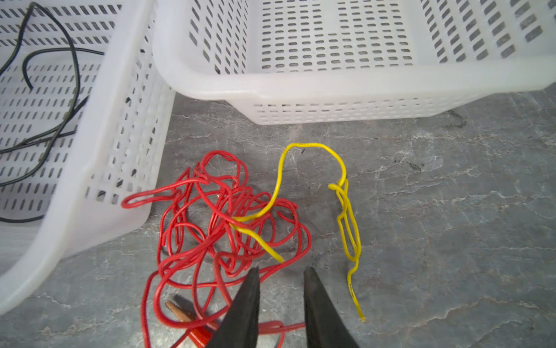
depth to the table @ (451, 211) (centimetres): 17.5
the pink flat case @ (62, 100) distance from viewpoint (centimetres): No pink flat case in view.
